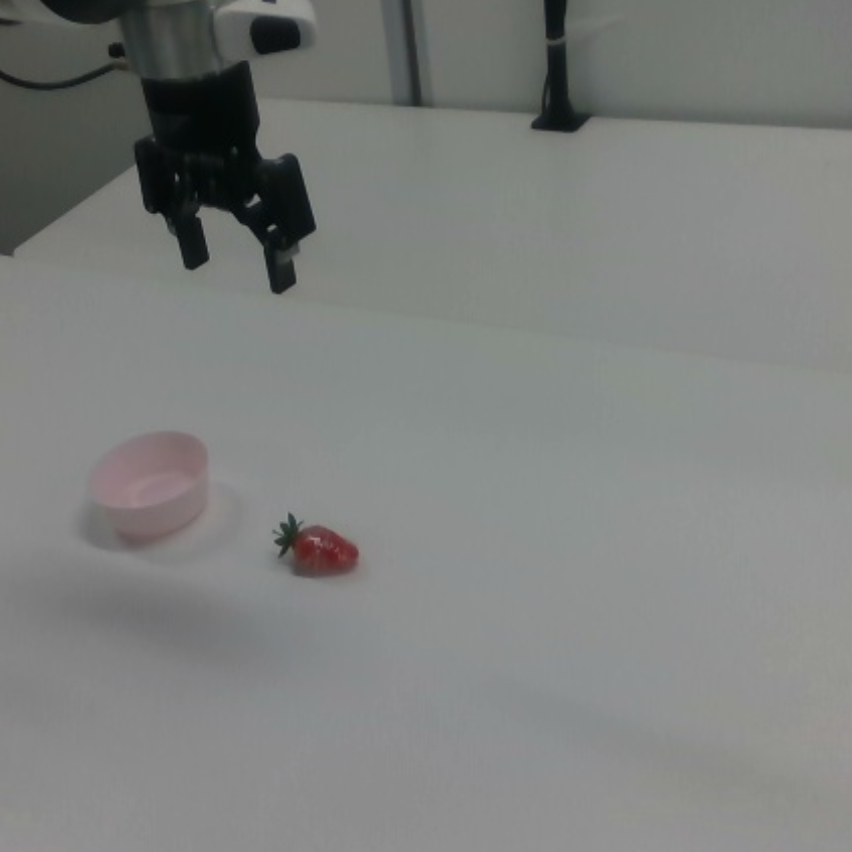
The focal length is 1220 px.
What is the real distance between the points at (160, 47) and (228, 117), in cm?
6.7
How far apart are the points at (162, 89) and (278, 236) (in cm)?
12.6
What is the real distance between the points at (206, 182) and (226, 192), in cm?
1.7
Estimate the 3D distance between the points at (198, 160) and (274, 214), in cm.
7.4
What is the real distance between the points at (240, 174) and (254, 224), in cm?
3.8
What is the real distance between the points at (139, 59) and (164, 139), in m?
0.060
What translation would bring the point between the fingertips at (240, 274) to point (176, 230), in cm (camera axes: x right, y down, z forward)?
-4.9, -3.4, 0.3
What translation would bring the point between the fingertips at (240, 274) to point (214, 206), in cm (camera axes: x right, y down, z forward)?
-1.4, -4.6, -4.1
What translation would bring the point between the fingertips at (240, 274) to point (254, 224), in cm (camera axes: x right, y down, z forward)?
1.7, -3.1, -6.1
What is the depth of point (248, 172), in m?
0.849
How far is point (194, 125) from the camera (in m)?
0.825
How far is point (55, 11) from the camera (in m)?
0.704
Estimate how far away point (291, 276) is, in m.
0.889
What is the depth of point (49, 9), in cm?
70.2
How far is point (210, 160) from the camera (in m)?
0.863
